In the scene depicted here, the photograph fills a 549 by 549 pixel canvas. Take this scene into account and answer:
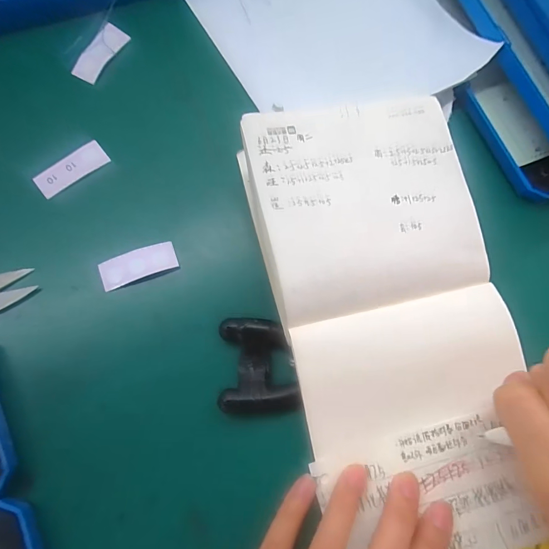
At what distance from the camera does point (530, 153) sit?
25.4 cm

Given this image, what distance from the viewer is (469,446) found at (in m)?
0.194

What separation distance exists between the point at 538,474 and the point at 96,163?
28.5cm

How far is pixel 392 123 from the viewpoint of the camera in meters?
0.217

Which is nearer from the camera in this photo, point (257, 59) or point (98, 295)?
point (98, 295)

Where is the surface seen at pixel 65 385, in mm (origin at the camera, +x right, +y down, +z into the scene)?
(-123, 66, 219)

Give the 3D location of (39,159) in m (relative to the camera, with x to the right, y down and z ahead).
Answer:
(-0.151, -0.074, 0.239)

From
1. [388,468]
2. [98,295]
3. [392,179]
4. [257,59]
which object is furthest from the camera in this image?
[257,59]

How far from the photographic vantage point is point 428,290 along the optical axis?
0.206 metres

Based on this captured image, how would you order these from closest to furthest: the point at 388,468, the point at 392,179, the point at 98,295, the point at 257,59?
the point at 388,468 → the point at 392,179 → the point at 98,295 → the point at 257,59

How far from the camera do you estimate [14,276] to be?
21.7cm

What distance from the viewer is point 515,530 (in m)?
0.183

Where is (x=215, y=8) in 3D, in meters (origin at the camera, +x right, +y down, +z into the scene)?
(-0.044, -0.198, 0.275)

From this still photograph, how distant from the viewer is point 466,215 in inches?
8.49

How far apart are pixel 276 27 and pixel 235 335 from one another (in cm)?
22.5

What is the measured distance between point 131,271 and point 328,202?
120 millimetres

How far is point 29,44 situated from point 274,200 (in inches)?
8.52

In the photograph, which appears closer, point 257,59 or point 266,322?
point 266,322

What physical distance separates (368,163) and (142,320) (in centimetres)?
17.3

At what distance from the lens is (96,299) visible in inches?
9.12

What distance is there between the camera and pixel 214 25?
272mm

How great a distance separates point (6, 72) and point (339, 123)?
230mm

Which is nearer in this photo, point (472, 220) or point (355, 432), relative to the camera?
point (355, 432)
